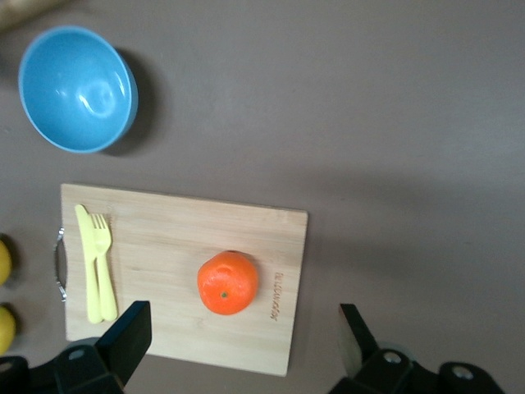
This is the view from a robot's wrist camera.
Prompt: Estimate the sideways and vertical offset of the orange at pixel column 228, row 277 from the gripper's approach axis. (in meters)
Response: left 0.033, down 0.044

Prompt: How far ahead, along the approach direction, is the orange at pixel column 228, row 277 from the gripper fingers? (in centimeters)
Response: 20.2

